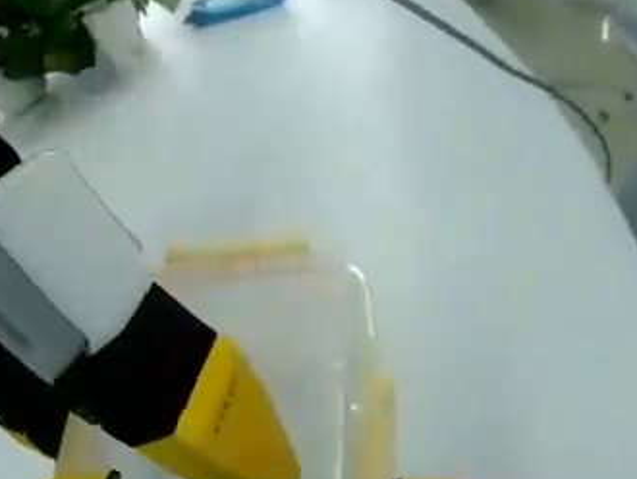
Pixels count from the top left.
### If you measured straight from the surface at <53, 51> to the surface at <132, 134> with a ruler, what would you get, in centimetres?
About 23.3 cm.

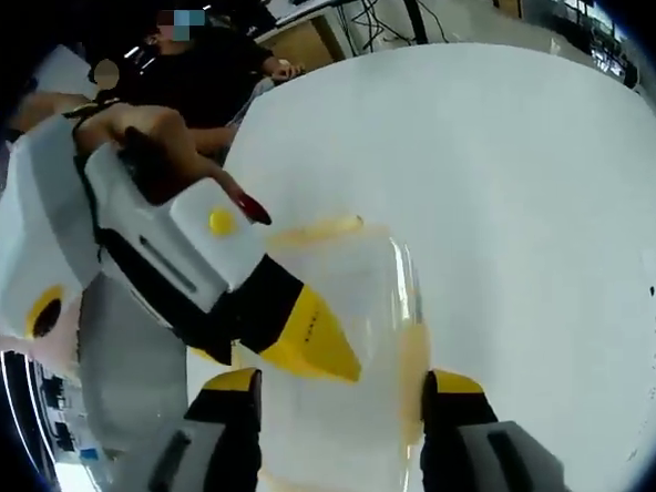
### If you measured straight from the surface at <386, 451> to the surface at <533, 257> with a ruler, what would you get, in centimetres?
About 20.0 cm.

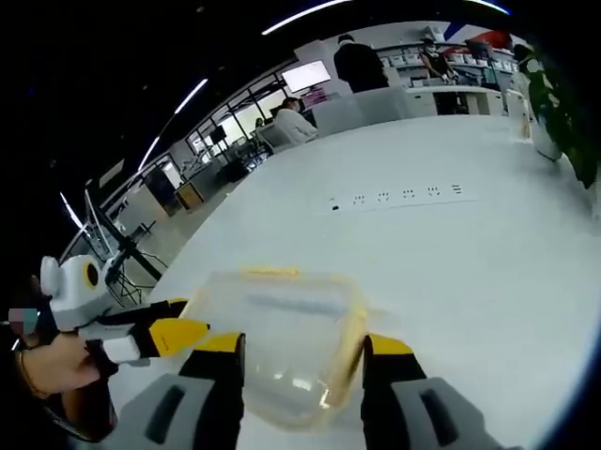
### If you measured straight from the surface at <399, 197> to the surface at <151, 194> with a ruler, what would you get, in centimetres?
About 629.6 cm.

